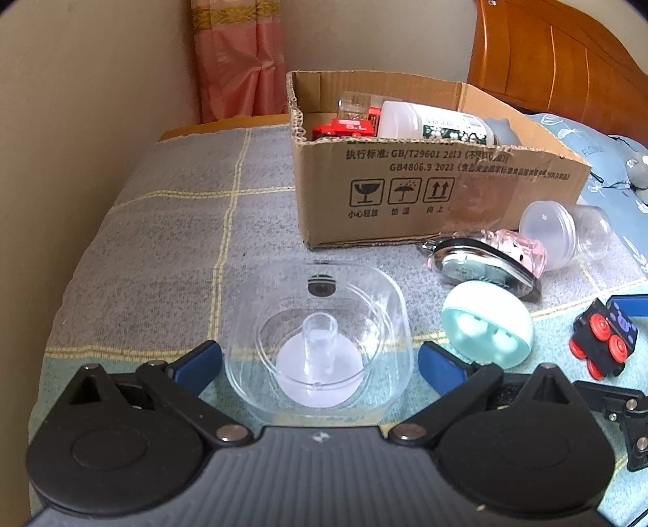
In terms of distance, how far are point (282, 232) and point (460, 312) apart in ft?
0.427

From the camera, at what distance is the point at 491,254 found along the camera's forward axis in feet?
0.491

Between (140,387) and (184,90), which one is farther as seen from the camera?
(184,90)

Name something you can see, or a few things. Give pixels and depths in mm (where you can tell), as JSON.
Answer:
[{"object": "cardboard box", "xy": [405, 191], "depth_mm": 174}, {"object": "red toy", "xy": [344, 128], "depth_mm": 229}, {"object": "pink bottle", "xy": [514, 251]}, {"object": "clear plastic lid", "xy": [320, 337]}, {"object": "mint egg-shaped case", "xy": [486, 328], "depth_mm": 138}, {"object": "blanket", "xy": [170, 243], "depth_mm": 200}]

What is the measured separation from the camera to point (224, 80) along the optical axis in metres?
0.629

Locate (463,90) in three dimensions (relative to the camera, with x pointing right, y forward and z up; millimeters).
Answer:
(200, 335, 256)

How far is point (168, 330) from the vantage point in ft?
0.510

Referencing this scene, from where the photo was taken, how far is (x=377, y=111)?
266 millimetres

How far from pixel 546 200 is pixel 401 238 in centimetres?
13.2

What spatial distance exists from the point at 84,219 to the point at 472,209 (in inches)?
15.34

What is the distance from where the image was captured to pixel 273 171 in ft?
0.885

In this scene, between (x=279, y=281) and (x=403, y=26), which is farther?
(x=403, y=26)

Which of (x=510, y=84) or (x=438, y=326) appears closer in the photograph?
(x=438, y=326)

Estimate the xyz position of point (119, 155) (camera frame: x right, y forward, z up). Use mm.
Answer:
(-289, 339, 168)

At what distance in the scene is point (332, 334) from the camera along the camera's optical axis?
0.134 meters

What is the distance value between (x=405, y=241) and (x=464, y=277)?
5.3 centimetres

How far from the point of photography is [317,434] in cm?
6.0

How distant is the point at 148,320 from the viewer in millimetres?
158
